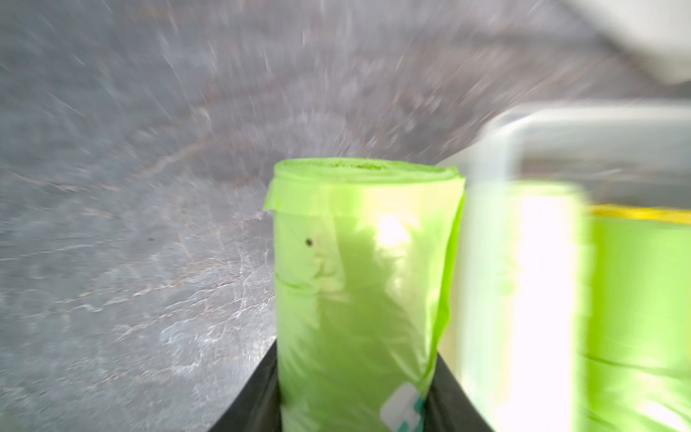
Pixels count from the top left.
**Question:** Between point (319, 151) and point (542, 217), which is nearer the lens? Tell me briefly.
**Answer:** I'd say point (542, 217).

**Question:** Depth reading at point (220, 218) (cm)? Tell me briefly.
**Answer:** It's 18.2 centimetres away.

**Question:** Please estimate how far point (330, 121) lies from point (501, 229). [cm] Tell me briefly.
**Answer:** Close to 13.5 centimetres.

**Question:** i need the depth for point (330, 121)
[cm] Tell me briefly.
**Answer:** The camera is 18.6 centimetres from point (330, 121).

**Question:** Need the closer of point (177, 372) and point (501, 229) to the camera. Tell me briefly.
**Answer:** Pretty sure it's point (501, 229).

